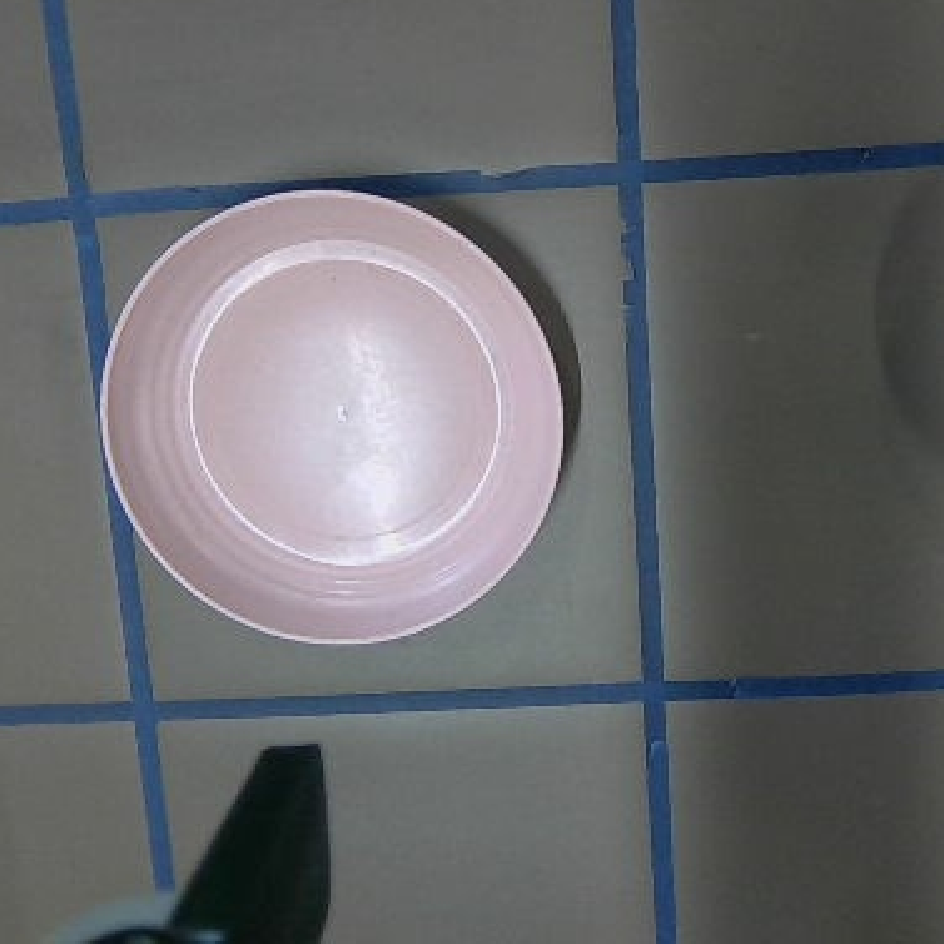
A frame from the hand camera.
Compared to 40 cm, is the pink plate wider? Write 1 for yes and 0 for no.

0

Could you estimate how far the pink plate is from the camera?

Approx. 52.7 cm

